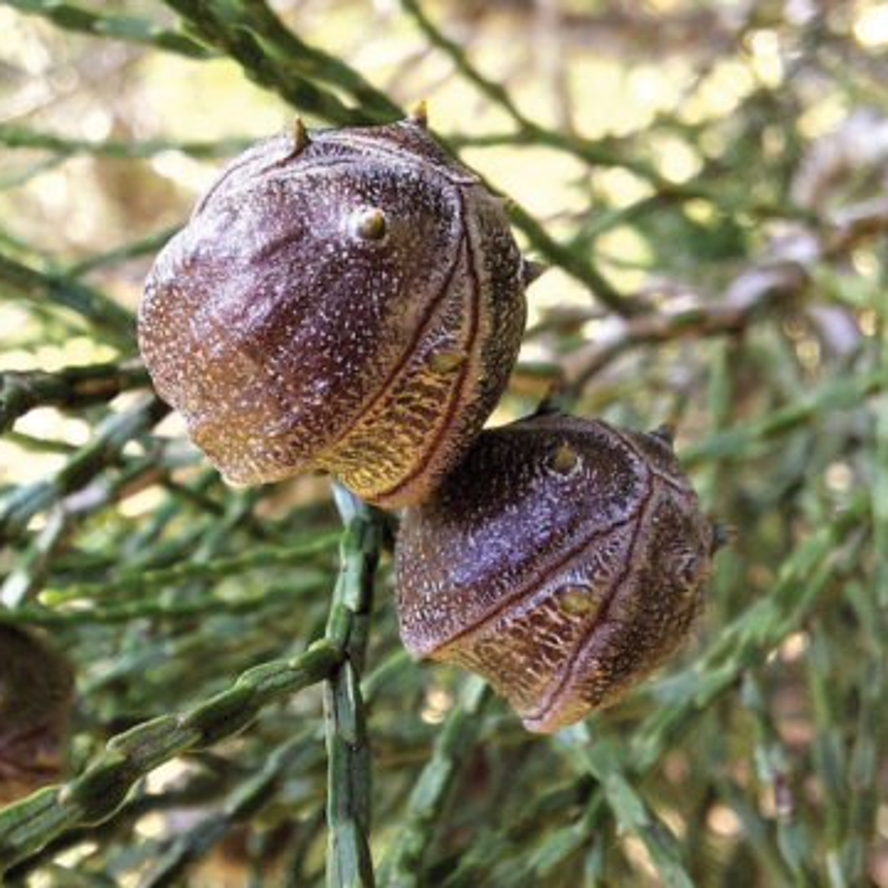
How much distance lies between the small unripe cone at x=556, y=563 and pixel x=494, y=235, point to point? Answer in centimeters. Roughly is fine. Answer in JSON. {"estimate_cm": 1}
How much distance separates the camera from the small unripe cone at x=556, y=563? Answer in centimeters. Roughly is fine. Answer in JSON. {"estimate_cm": 6}
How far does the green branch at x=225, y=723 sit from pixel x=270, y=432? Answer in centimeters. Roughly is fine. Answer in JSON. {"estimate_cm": 1}
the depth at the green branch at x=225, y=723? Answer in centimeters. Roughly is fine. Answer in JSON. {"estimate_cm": 6}
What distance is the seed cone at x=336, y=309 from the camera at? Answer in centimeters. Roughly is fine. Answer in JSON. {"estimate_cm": 5}
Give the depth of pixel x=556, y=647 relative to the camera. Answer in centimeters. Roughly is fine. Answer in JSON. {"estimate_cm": 6}
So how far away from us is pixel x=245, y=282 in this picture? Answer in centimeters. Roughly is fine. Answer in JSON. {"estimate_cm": 5}
